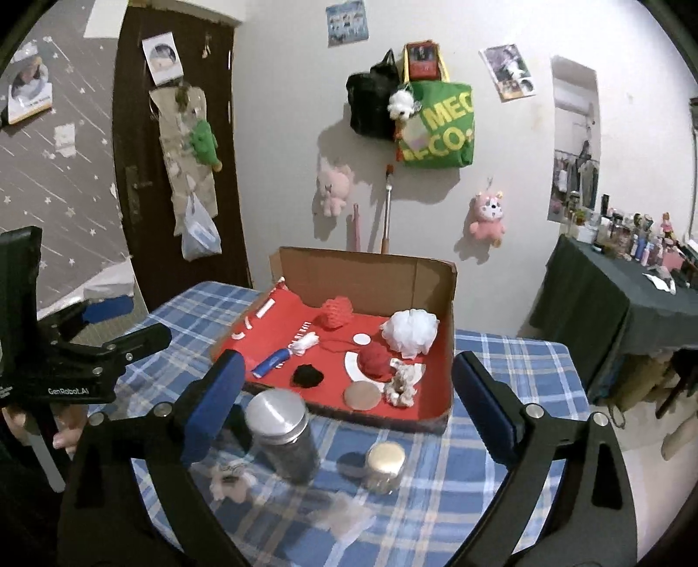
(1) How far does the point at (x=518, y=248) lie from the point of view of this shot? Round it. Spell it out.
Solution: One hundred fifteen centimetres
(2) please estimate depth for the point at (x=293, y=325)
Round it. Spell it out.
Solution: Fifty-three centimetres
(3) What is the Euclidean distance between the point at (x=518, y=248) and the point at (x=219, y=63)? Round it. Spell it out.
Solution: One hundred ninety-five centimetres
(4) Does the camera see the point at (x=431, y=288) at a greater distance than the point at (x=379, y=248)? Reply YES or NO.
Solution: NO
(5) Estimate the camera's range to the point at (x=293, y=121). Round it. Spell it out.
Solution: One hundred twenty-four centimetres
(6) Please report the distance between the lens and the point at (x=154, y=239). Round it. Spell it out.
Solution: One hundred centimetres
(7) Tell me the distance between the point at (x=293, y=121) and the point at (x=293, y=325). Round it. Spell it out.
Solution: One hundred eighteen centimetres
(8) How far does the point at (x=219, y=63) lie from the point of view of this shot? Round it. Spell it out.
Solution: One hundred six centimetres
